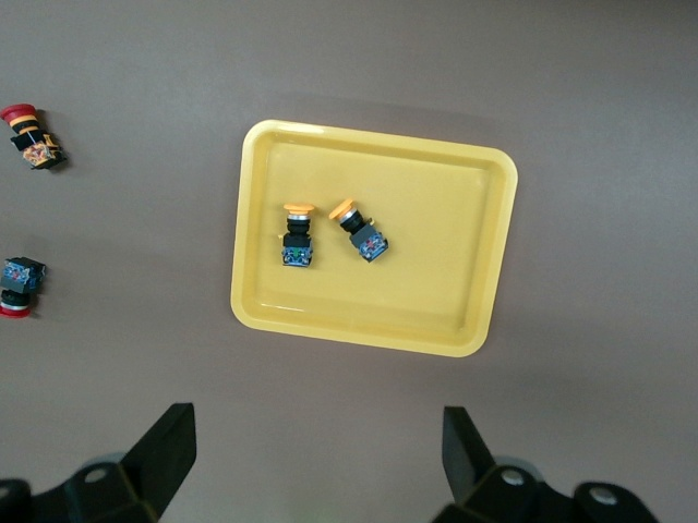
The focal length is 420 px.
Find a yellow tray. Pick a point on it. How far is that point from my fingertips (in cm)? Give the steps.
Where the fingertips would meet: pixel (323, 416), depth ≈ 16.4 cm
Yellow tray: pixel (437, 198), depth ≈ 53.7 cm
Forward = object depth − fingertip depth = 53.7 − 16.4 = 37.3 cm
Right of the fingertips ≈ 12.0 cm
Down from the fingertips ≈ -14.2 cm
Total distance = √(forward² + right² + down²) = √(37.3² + 12.0² + (-14.2)²) = 41.7 cm
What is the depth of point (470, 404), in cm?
58.2
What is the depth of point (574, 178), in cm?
52.2
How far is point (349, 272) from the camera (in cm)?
56.0
